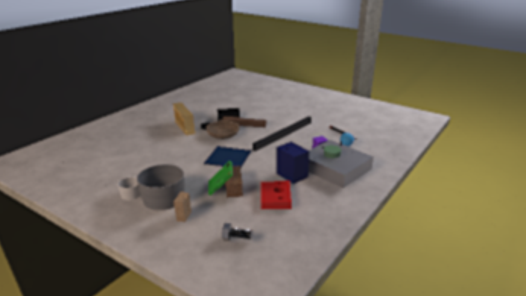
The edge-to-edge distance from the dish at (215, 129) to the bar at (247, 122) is 20 mm.
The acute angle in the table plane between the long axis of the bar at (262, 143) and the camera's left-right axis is 47 degrees.
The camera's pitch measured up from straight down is 63 degrees.
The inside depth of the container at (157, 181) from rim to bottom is 57 mm.
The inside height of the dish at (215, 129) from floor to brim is 20 mm.
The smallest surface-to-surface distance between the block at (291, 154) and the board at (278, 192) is 16 mm.
